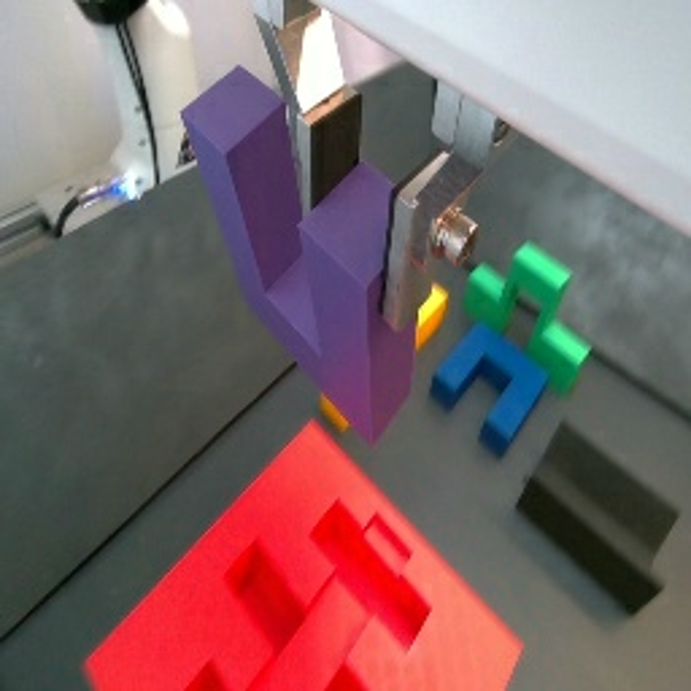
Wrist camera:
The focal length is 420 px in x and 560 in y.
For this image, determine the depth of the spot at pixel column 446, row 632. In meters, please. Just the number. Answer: 0.322
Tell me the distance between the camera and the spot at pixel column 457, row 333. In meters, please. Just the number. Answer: 0.577
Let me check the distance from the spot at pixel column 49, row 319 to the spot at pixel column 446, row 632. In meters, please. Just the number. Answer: 0.396
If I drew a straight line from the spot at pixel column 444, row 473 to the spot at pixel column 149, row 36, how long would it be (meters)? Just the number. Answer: 0.492
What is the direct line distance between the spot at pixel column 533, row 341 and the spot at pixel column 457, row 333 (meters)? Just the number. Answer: 0.095
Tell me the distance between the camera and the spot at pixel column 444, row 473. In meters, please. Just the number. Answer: 0.459
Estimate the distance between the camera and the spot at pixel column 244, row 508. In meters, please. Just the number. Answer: 0.370
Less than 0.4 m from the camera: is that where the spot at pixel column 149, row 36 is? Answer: no
